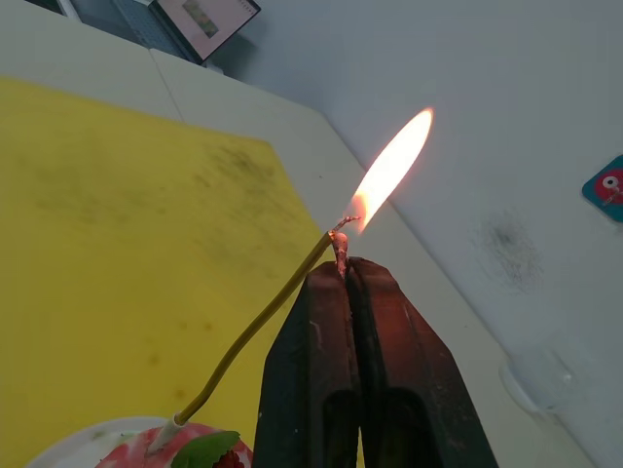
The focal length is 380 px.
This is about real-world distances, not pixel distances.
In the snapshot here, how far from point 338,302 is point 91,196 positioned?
0.930 feet

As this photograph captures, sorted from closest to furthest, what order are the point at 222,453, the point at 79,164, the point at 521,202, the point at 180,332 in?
the point at 222,453
the point at 180,332
the point at 79,164
the point at 521,202

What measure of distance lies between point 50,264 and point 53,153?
0.113 meters

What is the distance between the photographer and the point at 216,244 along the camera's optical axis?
0.339 meters

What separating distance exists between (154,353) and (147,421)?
1.92 inches

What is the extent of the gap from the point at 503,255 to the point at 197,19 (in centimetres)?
105.9

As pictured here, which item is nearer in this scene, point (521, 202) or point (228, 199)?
point (228, 199)

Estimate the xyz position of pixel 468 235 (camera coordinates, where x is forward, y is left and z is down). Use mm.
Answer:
(627, -261, 4)

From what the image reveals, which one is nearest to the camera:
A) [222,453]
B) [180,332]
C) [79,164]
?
[222,453]

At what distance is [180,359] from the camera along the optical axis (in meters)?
0.244

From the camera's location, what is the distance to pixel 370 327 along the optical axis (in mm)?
69

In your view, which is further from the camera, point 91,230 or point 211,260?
point 211,260

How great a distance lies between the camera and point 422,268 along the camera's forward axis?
0.601 m

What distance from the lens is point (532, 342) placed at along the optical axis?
551mm

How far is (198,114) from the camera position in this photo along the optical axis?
523 millimetres

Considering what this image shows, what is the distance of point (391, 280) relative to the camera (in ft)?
0.275

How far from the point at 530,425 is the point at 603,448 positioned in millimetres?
116

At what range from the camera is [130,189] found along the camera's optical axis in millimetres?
325

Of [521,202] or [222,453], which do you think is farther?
[521,202]

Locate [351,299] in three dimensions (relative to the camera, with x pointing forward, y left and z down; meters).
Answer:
(0.082, -0.009, 0.014)

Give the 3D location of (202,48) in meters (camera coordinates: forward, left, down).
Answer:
(1.067, 0.300, -0.517)

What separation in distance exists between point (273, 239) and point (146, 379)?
199 millimetres

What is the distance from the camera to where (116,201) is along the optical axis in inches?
12.03
